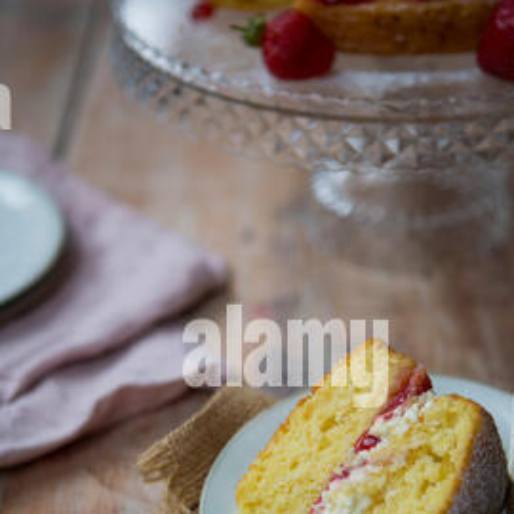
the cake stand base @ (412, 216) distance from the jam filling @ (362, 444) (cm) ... 28.8
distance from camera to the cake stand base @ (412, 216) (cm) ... 87.0
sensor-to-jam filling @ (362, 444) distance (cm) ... 61.0
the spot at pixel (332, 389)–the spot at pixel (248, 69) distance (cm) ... 20.8
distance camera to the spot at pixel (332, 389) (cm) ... 63.3
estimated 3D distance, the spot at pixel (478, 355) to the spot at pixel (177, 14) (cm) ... 24.5
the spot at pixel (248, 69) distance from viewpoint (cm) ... 76.4
